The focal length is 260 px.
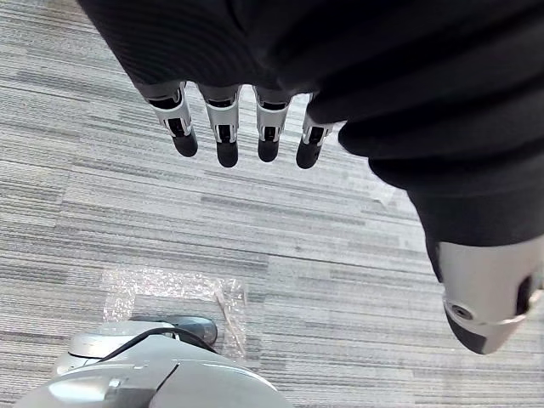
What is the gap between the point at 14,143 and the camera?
55.0 cm

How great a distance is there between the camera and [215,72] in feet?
0.239

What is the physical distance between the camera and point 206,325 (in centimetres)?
52.3

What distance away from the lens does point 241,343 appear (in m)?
0.553

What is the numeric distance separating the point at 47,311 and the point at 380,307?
28.35 inches

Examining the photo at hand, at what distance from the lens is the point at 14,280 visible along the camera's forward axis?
1.610 ft

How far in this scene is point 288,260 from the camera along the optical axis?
2.048ft

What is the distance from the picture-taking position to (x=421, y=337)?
654 mm

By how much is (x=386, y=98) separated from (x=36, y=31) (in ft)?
3.114

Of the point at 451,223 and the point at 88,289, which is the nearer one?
the point at 451,223

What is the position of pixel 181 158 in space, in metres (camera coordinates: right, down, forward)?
(-0.239, -0.132, 0.627)

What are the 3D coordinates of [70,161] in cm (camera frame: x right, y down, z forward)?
(-46.2, -11.2, 56.7)

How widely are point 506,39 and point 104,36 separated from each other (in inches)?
3.56

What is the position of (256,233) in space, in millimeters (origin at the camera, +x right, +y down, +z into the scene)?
(-56, 50, 622)

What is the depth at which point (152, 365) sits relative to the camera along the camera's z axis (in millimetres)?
177

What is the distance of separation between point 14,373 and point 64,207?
12.56 inches

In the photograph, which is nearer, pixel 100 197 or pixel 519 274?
pixel 519 274

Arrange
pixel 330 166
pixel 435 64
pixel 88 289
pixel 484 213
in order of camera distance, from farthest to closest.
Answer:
pixel 330 166, pixel 88 289, pixel 484 213, pixel 435 64

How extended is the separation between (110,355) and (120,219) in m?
0.327

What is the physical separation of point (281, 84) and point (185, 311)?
0.569 m

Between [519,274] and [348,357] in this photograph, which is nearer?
[519,274]

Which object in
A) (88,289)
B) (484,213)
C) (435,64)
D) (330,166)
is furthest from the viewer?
(330,166)

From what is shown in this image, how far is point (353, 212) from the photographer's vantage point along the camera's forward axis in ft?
2.298
